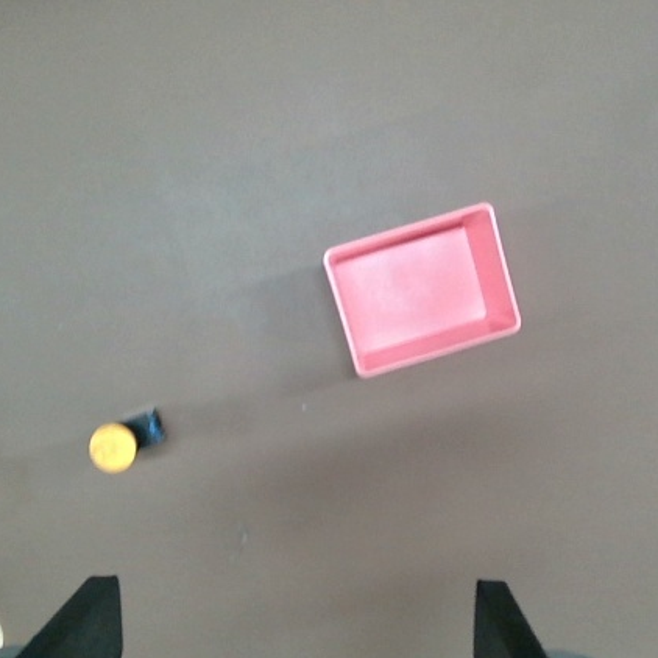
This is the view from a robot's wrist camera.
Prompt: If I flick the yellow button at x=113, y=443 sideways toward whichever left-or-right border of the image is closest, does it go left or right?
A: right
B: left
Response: B

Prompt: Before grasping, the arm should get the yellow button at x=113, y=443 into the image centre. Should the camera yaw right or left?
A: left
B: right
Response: A

